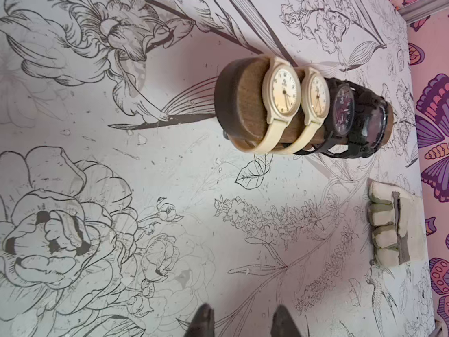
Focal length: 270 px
- Would a gripper starting at the left edge of the image have less or more risk of hitting the cream watch at (313, 82) than one at the right edge?
A) more B) less
- B
- Hooking the black watch at (338, 123) and towing it leftward across the picture would take it which way, toward the centre or away from the centre?
A) toward the centre B) away from the centre
- A
- If the black watch at (338, 123) were pushed directly away from the centre of the photo, which way would it move in the image, right or left?
A) left B) right
- B
- If the gripper moved left, as seen from its wrist camera, would that carry it toward the cream watch at (313, 82)?
A) yes B) no
- B
